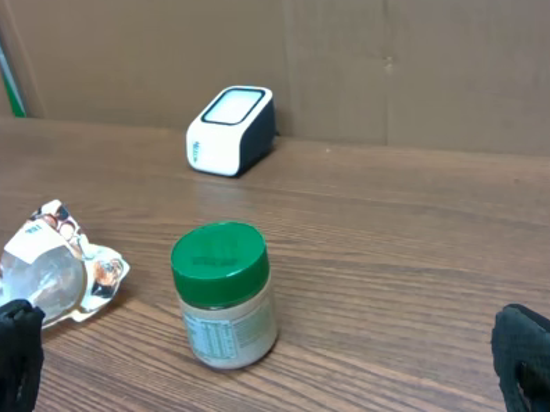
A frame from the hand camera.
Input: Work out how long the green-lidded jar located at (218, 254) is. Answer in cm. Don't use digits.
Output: ten centimetres
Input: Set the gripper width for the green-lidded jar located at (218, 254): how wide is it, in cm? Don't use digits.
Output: six centimetres
